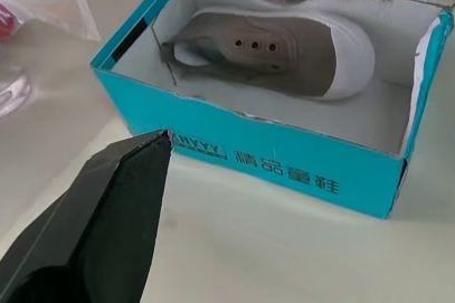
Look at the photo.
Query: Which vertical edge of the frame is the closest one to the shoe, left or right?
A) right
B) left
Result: A) right
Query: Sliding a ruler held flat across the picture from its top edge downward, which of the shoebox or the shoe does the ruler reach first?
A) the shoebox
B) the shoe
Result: B) the shoe
